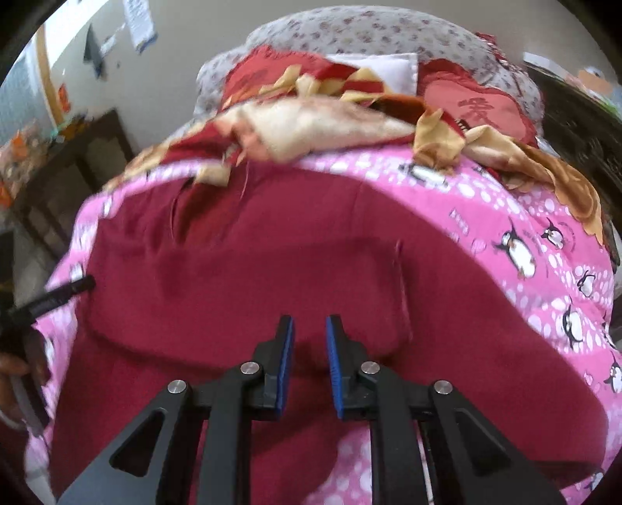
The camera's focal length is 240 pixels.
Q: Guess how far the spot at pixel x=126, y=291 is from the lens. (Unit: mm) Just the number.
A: 195
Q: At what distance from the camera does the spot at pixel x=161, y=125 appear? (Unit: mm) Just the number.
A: 1113
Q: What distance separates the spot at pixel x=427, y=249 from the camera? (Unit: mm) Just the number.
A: 155
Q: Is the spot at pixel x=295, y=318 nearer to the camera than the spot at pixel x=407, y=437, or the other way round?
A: spot at pixel x=407, y=437
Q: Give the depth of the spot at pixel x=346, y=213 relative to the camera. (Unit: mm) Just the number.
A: 175
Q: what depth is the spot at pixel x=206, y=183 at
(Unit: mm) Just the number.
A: 213
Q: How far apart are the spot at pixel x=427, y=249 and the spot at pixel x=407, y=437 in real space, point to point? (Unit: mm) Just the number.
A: 134
